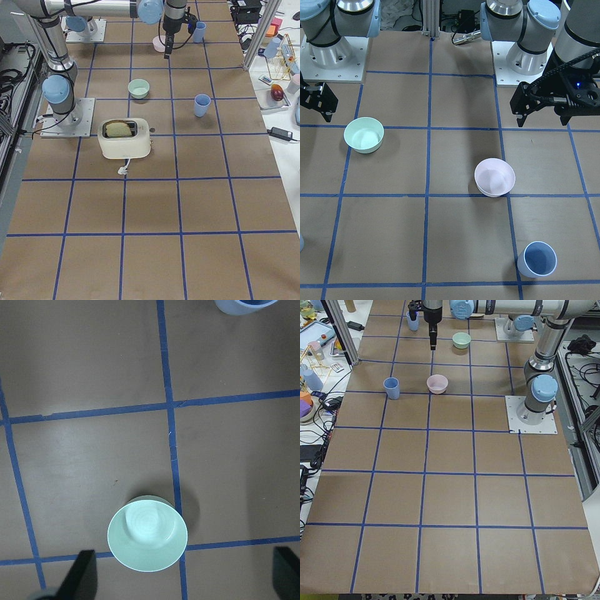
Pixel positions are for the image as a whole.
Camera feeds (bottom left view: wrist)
How far to the left or right of where the gripper is pointing is the mint-green bowl at x=147, y=533? Answer in centimeters. -> 3.5 centimeters to the left
Would a 53 centimeters advance of the TCP along its approach vector fall short of the mint-green bowl at x=147, y=533? -> No
